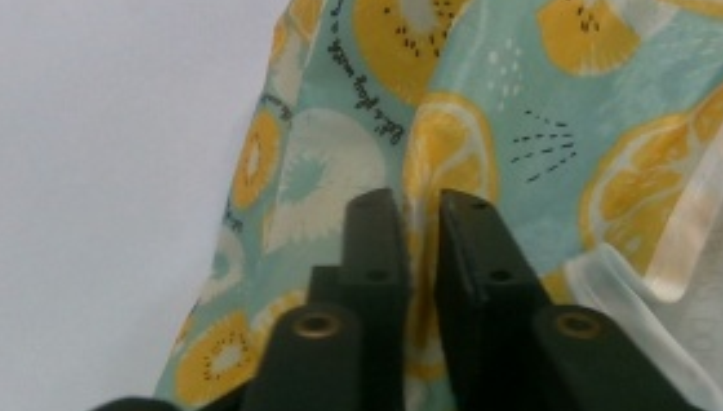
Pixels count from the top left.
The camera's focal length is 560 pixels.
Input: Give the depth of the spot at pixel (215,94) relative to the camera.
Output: Looks like 0.329 m.
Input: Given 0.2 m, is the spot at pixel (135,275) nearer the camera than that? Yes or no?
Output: no
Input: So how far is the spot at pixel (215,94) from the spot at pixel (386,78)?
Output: Somewhere around 0.201 m.
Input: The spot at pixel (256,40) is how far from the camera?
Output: Roughly 0.349 m from the viewpoint.
